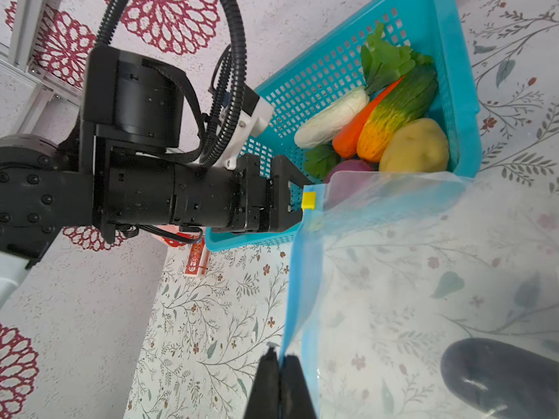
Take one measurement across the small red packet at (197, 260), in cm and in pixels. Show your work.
Real span ~ 7.7 cm
Edge pixels: (194, 276), (203, 238)
Span in the image = sqrt((203 - 194)**2 + (276 - 238)**2) = 39 px
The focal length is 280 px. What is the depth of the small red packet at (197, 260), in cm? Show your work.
Distance from the camera = focal length * real span / span in the image = 280 * 7.7 / 39 = 55.3 cm
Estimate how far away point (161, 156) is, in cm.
22.9
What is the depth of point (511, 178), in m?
0.268
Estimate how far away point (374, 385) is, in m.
0.277
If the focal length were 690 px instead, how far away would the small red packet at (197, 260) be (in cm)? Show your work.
Distance from the camera = focal length * real span / span in the image = 690 * 7.7 / 39 = 136.2 cm
